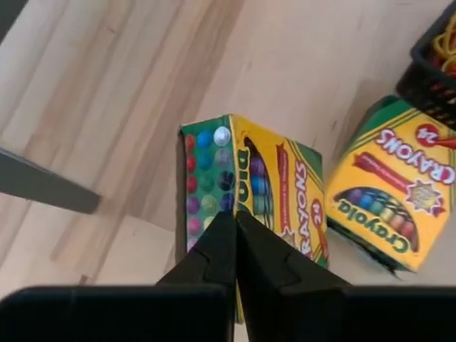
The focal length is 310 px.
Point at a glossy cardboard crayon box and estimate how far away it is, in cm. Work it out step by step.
Pixel: (399, 180)
Edge pixels: (361, 244), (435, 120)
Apparent span = sqrt((435 - 361)^2 + (244 - 120)^2) = 144 px
Actual span ≈ 9.9 cm
Depth = focal length * actual span / apparent span = 310 * 9.9 / 144 = 21.3 cm
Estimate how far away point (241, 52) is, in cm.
25.5
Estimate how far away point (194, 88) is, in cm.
25.1
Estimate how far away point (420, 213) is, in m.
0.195
